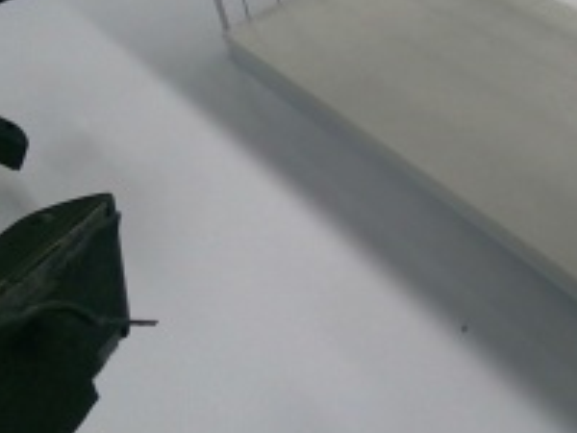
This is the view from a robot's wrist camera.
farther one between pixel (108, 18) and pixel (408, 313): Pixel (108, 18).
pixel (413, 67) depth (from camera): 13 inches.
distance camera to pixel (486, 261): 10 inches.
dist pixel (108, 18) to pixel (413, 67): 9 inches.
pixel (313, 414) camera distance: 9 inches.
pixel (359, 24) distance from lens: 14 inches.
